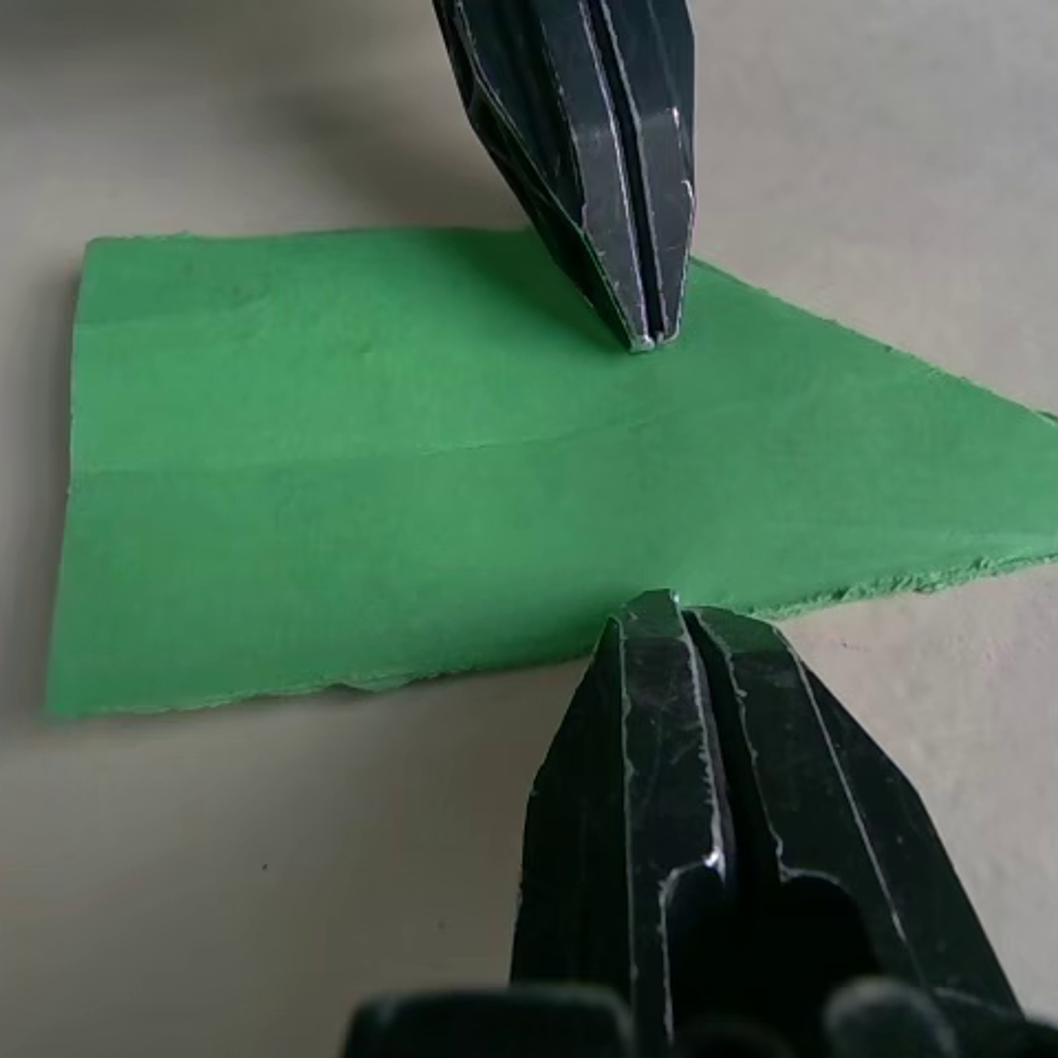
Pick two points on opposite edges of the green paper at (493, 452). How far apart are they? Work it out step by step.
Physical size ≈ 12.8 cm
Endpoints: (72, 479), (1045, 418)
Size in the image = √((1045 - 72)² + (479 - 418)²) = 975 px
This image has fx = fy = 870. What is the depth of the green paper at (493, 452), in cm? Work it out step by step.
Distance = focal length · physical size / size in the image = 870 · 12.8 / 975 = 11.4 cm
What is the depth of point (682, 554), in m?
0.107
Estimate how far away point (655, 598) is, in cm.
9.0
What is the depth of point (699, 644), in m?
0.082
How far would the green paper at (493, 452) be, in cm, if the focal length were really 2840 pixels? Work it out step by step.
Distance = focal length · physical size / size in the image = 2840 · 12.8 / 975 = 37.3 cm
